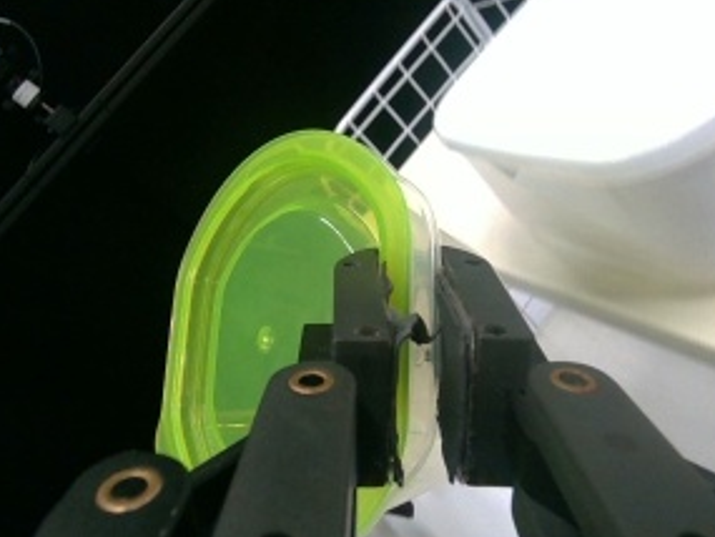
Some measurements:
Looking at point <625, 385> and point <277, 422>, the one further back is point <625, 385>.
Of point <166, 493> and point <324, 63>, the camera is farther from point <324, 63>.
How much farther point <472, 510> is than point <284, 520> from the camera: 14.0 inches.
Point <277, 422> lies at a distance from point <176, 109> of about 43.5 inches.
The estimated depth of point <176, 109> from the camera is 41.8 inches.
